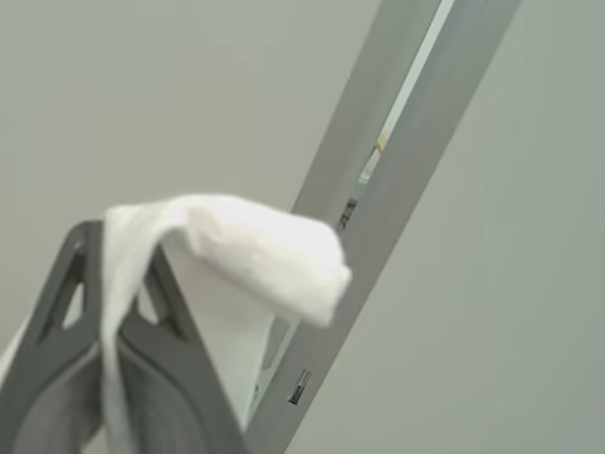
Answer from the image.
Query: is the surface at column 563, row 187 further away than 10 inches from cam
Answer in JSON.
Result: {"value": true}
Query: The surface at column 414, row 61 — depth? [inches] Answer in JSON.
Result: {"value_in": 19.2}
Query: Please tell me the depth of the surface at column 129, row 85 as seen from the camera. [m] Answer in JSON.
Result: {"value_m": 0.497}
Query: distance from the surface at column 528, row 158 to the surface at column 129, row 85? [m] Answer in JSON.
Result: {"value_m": 0.274}
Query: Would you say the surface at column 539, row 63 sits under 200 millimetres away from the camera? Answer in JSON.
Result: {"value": false}
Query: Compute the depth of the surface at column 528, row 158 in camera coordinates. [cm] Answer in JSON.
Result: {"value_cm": 50.8}
